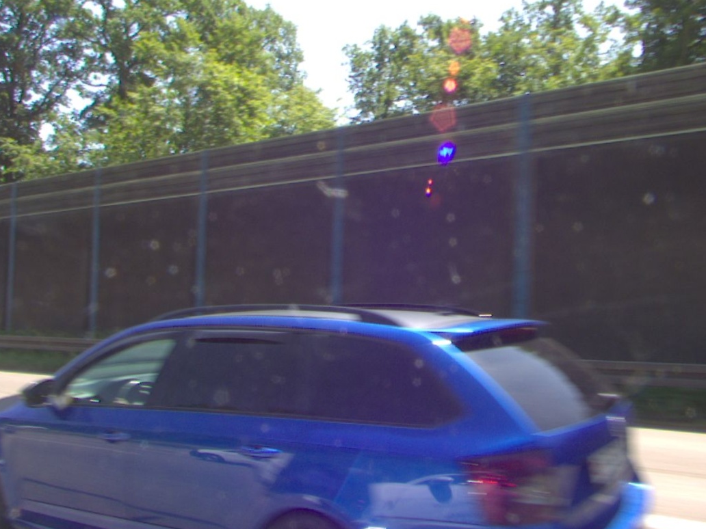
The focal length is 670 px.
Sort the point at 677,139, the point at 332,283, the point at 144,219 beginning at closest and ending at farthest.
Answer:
the point at 677,139
the point at 332,283
the point at 144,219

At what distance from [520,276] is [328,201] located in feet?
14.7

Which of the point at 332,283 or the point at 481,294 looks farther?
the point at 332,283

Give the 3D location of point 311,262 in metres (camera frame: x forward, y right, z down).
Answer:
(14.14, -0.84, -0.04)

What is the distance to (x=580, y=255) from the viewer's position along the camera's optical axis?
10830mm

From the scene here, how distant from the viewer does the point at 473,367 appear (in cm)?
262

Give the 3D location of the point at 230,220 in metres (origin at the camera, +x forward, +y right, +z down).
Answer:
(15.59, -2.76, -0.96)

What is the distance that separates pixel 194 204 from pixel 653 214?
1041 centimetres

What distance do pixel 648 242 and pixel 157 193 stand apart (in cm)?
1185

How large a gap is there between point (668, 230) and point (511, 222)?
2.60 meters

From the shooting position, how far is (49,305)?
1945 centimetres

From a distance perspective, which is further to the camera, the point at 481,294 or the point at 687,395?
the point at 481,294

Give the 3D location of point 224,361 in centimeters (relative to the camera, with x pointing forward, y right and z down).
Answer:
(329, -62, 45)

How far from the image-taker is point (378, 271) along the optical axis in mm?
13091

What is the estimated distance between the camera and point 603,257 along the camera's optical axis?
1060 centimetres

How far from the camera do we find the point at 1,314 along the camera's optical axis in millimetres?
20838

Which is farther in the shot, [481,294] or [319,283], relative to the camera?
[319,283]

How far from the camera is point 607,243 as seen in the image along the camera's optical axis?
10.6 metres

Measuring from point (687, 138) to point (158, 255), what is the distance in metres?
12.1

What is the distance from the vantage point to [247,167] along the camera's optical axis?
50.9ft

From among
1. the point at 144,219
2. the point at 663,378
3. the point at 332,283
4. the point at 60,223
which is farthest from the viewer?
the point at 60,223

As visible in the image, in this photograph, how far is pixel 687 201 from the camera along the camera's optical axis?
9.94 m

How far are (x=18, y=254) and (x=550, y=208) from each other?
1615cm
